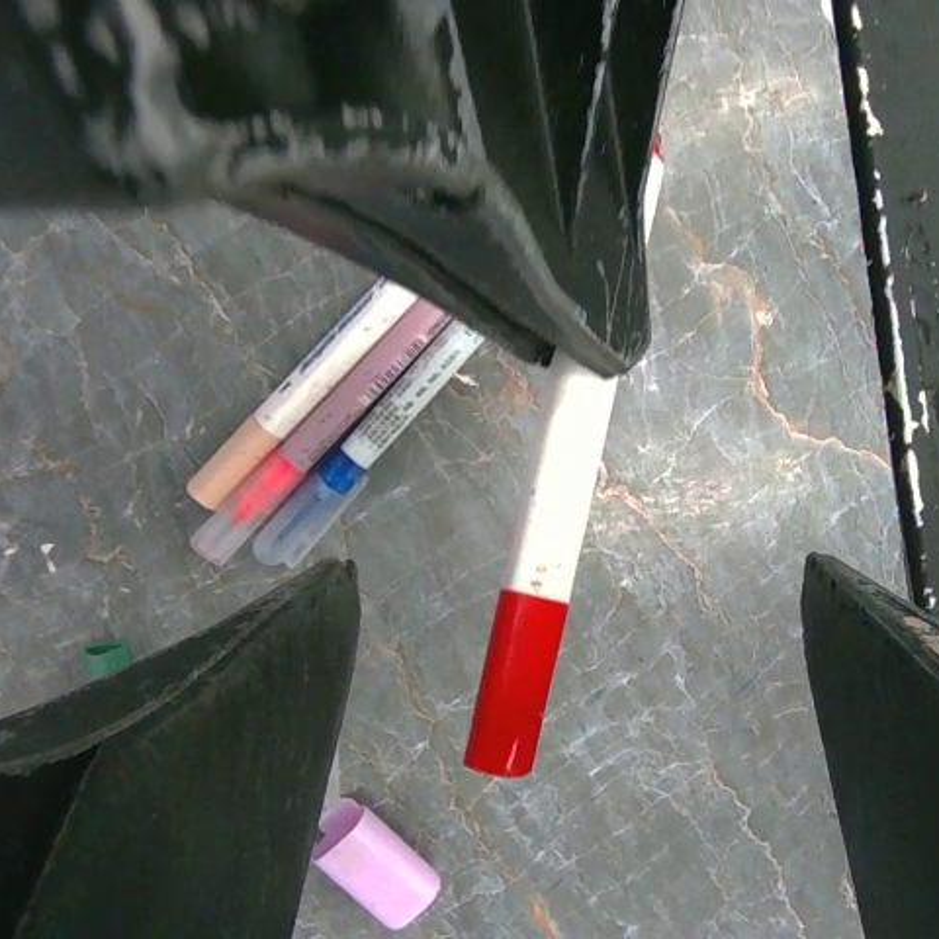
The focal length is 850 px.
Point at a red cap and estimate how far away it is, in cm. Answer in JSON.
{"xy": [525, 636], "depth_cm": 14.2}
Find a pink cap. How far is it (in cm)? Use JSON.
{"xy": [364, 859], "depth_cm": 27.3}
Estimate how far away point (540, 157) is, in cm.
11.0
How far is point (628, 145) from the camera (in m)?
0.13
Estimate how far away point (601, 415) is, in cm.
14.9
